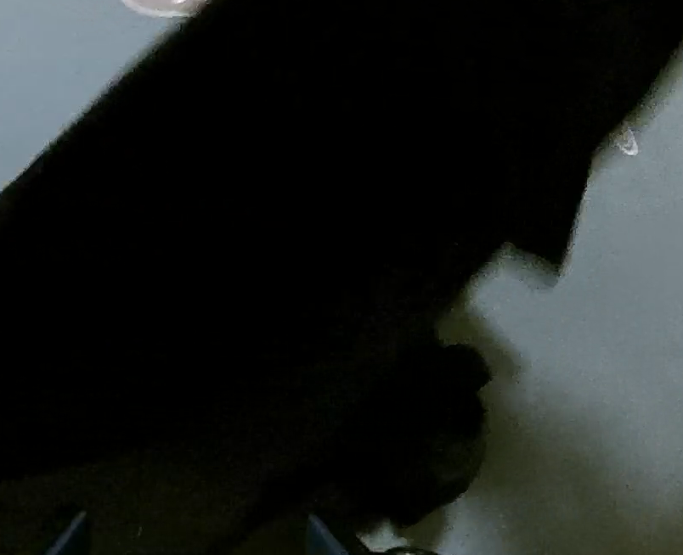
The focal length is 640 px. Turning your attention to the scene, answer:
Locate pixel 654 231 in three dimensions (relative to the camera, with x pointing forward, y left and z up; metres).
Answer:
(0.400, -0.217, 0.039)

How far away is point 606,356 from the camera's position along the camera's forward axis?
33.9 cm

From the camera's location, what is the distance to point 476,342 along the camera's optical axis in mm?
311

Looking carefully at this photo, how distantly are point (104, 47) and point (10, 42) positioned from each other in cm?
5.6

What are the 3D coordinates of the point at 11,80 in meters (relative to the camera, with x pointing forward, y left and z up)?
(0.303, 0.172, 0.115)

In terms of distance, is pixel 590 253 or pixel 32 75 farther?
pixel 590 253

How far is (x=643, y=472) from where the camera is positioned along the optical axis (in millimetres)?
316

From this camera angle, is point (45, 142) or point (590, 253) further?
point (590, 253)

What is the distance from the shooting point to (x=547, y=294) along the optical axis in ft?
1.117

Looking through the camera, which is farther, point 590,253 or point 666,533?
point 590,253

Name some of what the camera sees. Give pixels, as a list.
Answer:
- black garment (250, 224)

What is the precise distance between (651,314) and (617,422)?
0.270 feet

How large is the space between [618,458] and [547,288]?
3.94 inches

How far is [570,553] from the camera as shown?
0.281 m

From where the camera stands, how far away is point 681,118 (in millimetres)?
478

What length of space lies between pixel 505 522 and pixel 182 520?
0.152 metres

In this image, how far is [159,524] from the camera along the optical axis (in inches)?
8.41

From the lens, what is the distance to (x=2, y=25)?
0.320 m
